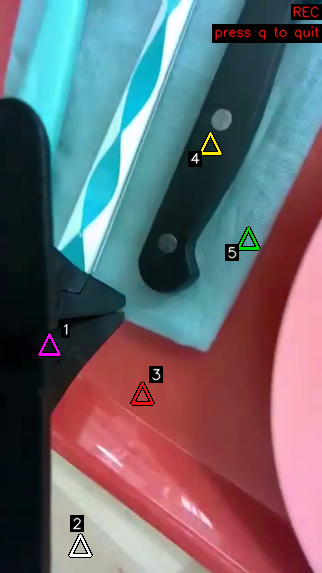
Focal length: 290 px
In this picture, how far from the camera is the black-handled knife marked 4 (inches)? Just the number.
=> 3.5
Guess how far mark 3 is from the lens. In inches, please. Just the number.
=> 4.7
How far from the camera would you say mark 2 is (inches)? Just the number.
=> 5.6
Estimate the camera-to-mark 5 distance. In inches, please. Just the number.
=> 3.8
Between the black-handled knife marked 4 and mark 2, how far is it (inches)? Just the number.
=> 7.5
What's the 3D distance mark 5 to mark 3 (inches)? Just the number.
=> 2.9
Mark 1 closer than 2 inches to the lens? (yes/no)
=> no
